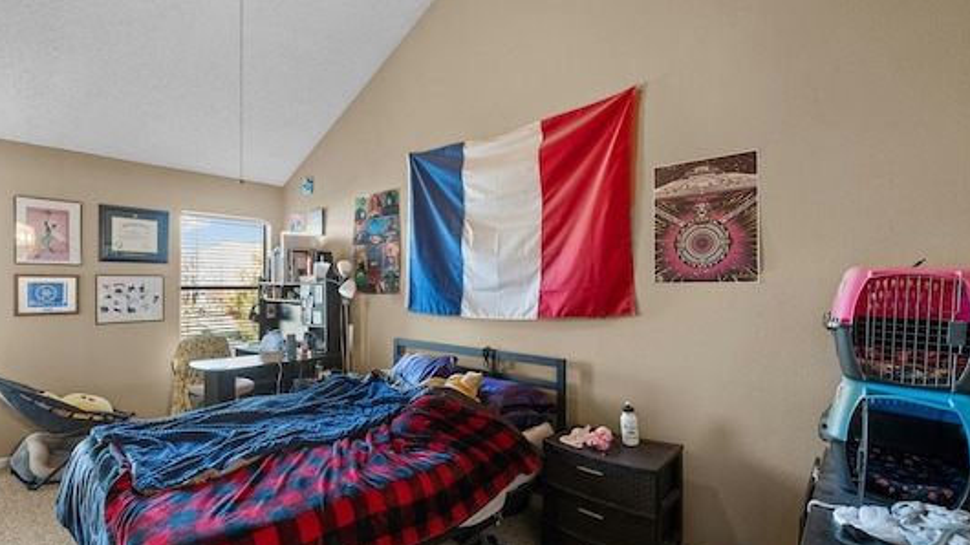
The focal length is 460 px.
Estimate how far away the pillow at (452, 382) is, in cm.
258.4
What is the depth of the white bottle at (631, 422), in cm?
214.8
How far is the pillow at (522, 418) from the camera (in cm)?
248.4
